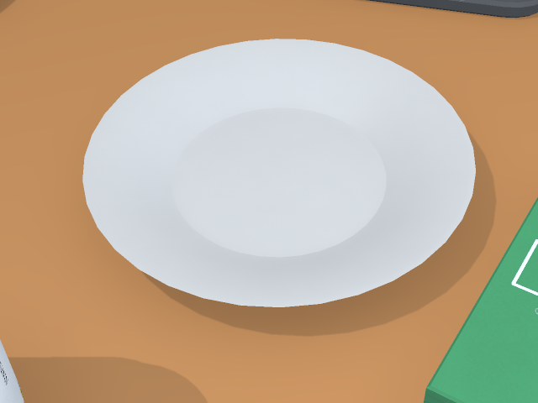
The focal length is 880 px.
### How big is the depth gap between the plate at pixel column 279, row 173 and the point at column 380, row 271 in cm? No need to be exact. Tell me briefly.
Roughly 6 centimetres farther from the camera.

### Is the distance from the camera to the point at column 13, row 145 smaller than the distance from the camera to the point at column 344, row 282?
No

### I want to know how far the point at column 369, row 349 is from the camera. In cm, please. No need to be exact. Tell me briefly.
The point at column 369, row 349 sits about 34 centimetres away.

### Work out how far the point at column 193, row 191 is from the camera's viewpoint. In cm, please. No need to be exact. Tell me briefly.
Estimated at 40 centimetres.

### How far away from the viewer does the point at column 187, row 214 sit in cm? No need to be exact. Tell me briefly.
Approximately 39 centimetres.

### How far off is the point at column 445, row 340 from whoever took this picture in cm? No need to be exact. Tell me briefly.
It's 34 centimetres away.

